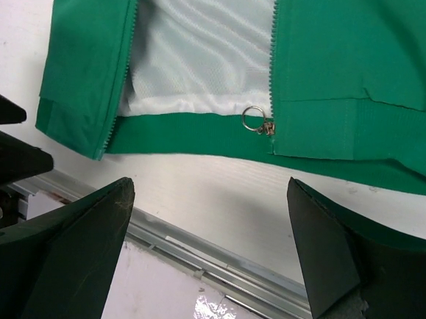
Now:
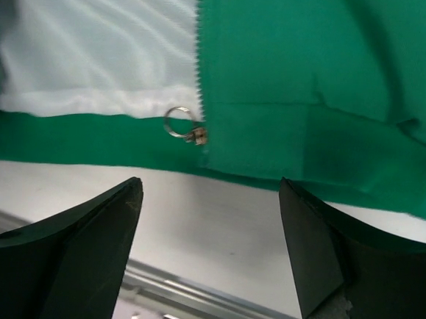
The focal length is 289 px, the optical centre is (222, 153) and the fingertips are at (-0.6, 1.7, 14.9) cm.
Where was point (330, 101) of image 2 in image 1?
[375, 95]
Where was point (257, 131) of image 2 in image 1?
[315, 122]
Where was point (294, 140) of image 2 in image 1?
[345, 128]
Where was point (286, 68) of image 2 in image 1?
[339, 72]
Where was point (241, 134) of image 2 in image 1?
[302, 125]
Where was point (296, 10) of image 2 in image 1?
[346, 29]
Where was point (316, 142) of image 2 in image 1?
[364, 129]
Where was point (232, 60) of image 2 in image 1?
[297, 68]
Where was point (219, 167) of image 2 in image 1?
[284, 152]
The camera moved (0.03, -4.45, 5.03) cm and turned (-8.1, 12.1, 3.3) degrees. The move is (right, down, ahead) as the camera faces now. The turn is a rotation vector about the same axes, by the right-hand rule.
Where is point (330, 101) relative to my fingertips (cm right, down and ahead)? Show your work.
In image 1: (375, 95)
Lens distortion: small
Without the rotation = (375, 95) rotated by (8.1, -12.1, -3.3) degrees = (304, 51)
Shift in y = 51 - 101 = -50 px
Pixels from centre = 51 - 153 = -102 px
Depth = (focal length * move down - pixels from centre * move ahead) / shift = (289 * (-4.45) - (-102) * 5.03) / (-50) = (-1286.05 - (-513.06)) / (-50) = -772.99 / (-50) = 15.5 cm
Right of the camera = (x - centre x) * depth / focal length = (330 - 222) * 15.5 / 289 = 5.8 cm
Down from the camera = (y - centre y) * depth / focal length = (101 - 153) * 15.5 / 289 = -2.8 cm
Offset = (right, down, depth) - fingertips = (5.8, -2.8, 15.5) - (-0.6, 1.7, 14.9) = (6.4, -4.5, 0.6) cm
Between the fingers? no
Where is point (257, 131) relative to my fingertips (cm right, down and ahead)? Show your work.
In image 1: (315, 122)
Lens distortion: small
Without the rotation = (315, 122) rotated by (8.1, -12.1, -3.3) degrees = (249, 78)
Shift in y = 78 - 131 = -53 px
Pixels from centre = 78 - 153 = -75 px
Depth = (focal length * move down - pixels from centre * move ahead) / shift = (289 * (-4.45) - (-75) * 5.03) / (-53) = (-1286.05 - (-377.25)) / (-53) = -908.8 / (-53) = 17.1 cm
Right of the camera = (x - centre x) * depth / focal length = (257 - 222) * 17.1 / 289 = 2.1 cm
Down from the camera = (y - centre y) * depth / focal length = (131 - 153) * 17.1 / 289 = -1.3 cm
Offset = (right, down, depth) - fingertips = (2.1, -1.3, 17.1) - (-0.6, 1.7, 14.9) = (2.7, -3.0, 2.2) cm
Between the fingers? no
